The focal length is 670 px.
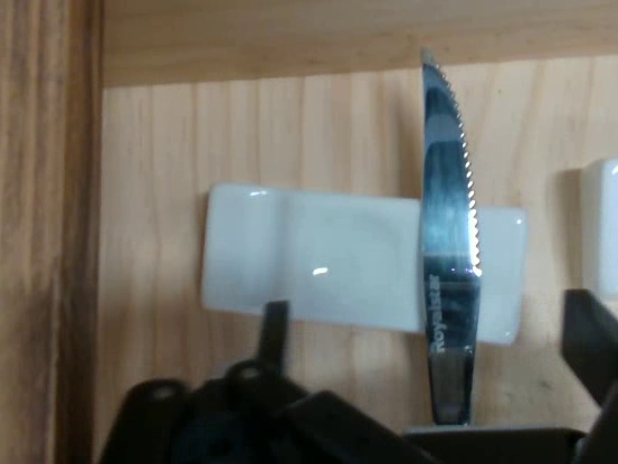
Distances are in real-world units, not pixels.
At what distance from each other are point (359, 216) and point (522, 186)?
5.8cm

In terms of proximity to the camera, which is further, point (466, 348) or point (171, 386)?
point (466, 348)

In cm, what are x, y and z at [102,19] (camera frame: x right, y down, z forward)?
(-4.8, -4.9, 15.9)

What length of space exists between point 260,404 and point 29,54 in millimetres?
87

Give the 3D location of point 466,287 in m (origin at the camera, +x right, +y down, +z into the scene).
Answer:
(0.049, 0.017, 0.208)

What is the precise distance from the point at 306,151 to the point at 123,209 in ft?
0.23

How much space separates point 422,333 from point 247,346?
61mm

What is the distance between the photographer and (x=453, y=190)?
21.2 centimetres

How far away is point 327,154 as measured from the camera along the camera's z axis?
0.787 feet

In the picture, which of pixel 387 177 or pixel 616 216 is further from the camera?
pixel 387 177

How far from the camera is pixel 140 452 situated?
4.40 inches

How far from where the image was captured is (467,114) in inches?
9.24

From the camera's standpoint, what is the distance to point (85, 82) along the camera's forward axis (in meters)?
0.15

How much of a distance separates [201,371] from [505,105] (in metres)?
0.14

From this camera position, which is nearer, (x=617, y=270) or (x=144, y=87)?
(x=617, y=270)

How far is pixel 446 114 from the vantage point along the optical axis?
0.22 m

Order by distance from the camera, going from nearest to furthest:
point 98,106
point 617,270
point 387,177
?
point 98,106 < point 617,270 < point 387,177

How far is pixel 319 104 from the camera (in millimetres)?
243

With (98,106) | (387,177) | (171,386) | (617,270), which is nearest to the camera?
(171,386)

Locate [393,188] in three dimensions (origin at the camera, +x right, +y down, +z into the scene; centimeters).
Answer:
(3.0, -1.5, 23.5)

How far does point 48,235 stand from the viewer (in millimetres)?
136

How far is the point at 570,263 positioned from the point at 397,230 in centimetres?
5.9

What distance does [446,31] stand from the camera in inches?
8.44
